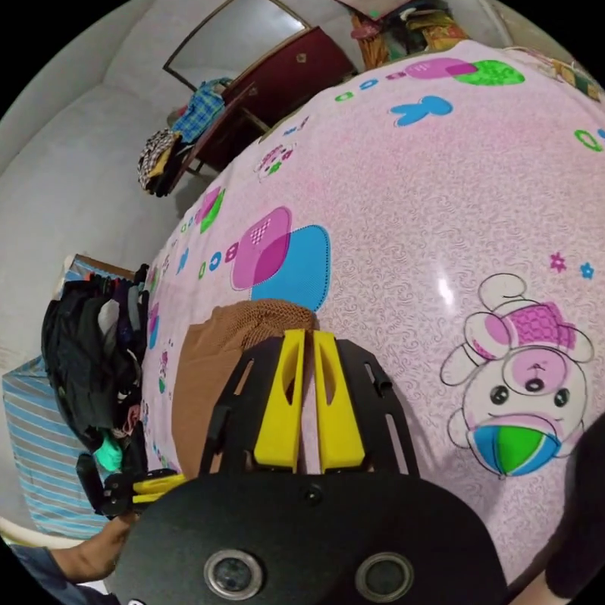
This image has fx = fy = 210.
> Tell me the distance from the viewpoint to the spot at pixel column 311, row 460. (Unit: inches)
7.6in
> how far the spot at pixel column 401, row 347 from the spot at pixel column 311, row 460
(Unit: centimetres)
15.6cm
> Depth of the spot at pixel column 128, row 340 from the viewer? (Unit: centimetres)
82.7cm
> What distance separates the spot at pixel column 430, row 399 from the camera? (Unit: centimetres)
14.5cm
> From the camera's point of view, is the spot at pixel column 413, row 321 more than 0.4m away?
Nope
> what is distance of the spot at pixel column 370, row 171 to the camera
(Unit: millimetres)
261mm
